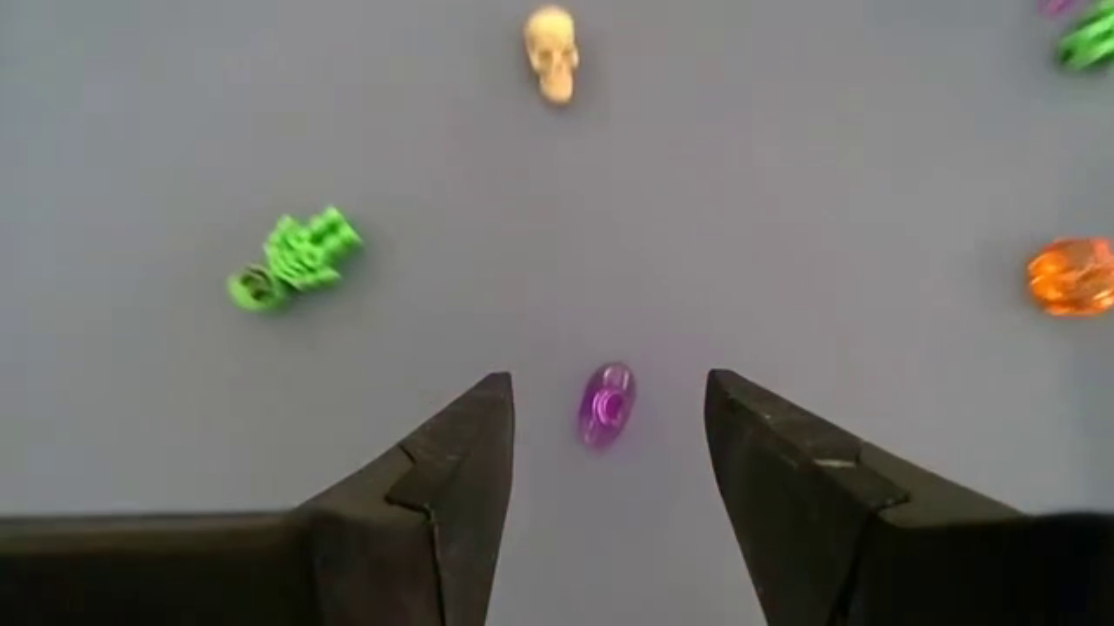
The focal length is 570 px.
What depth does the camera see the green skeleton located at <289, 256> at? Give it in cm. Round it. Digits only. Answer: 15
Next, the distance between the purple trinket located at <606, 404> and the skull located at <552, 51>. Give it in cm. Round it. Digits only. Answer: 10
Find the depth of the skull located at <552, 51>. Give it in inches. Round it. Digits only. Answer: 6
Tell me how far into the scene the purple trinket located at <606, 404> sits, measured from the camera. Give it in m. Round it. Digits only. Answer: 0.16
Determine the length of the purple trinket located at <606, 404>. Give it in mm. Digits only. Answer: 25
